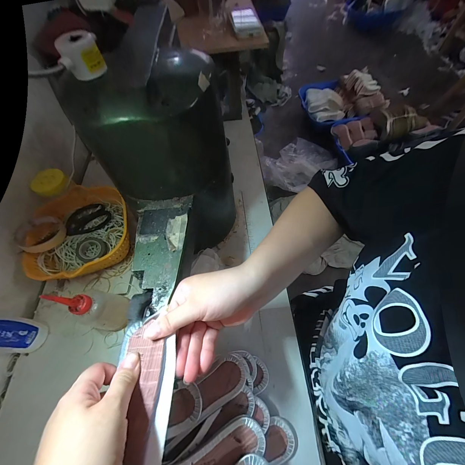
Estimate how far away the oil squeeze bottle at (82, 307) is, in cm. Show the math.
Edge pixels: (40, 297), (129, 310)
Physical size ≈ 15.3 cm
Apparent size = √((129 − 40)² + (310 − 297)²) = 90 px
Focal length ≈ 210 px
Distance = focal length × physical size / apparent size = 210 × 15.3 / 90 = 35.7 cm
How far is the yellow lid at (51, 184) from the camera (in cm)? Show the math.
Edge pixels: (30, 182), (67, 182)
Physical size ≈ 8.3 cm
Apparent size = 67 − 30 = 37 px
Distance = focal length × physical size / apparent size = 210 × 8.3 / 37 = 47.1 cm
